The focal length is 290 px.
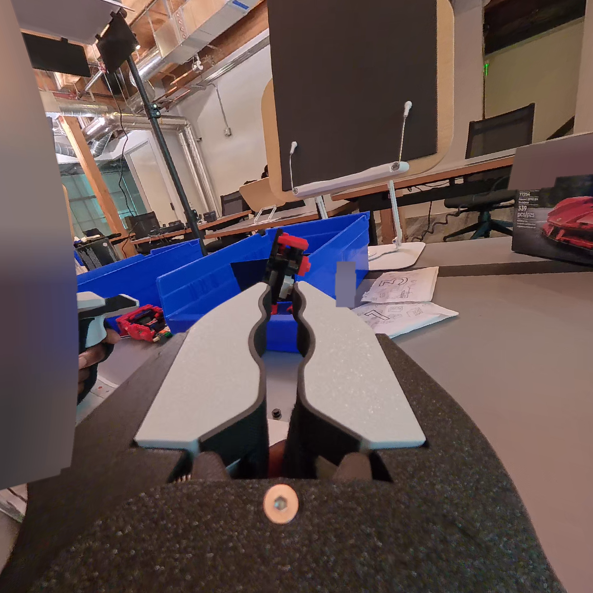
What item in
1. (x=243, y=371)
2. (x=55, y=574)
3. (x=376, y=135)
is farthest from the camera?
(x=376, y=135)

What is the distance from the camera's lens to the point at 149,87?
4.253 m

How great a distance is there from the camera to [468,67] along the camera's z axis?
16.345ft

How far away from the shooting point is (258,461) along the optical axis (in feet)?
0.621

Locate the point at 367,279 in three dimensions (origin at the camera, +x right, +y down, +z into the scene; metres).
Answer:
(0.116, -0.026, 0.490)

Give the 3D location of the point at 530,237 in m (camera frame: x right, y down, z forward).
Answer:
(0.327, -0.081, 0.422)

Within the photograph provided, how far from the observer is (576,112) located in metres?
4.027

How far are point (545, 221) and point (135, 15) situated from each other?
15.728 ft

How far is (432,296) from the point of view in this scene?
36.3cm

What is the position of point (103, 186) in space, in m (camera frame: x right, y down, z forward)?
(-3.310, -1.864, 4.869)

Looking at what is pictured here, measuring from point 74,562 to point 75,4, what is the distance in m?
1.028

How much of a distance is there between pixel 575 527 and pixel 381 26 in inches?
23.92

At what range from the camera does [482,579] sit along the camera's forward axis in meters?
0.041

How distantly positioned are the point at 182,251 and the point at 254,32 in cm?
514.8

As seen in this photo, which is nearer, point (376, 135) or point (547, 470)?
point (547, 470)

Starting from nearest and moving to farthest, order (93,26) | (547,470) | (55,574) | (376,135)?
(55,574) < (547,470) < (376,135) < (93,26)

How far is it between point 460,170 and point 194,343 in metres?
1.663

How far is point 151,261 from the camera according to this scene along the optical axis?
0.551 m

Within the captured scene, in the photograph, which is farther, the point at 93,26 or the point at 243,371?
the point at 93,26

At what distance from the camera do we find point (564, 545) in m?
0.127

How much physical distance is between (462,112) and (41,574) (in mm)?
6579

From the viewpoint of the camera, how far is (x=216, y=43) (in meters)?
4.391
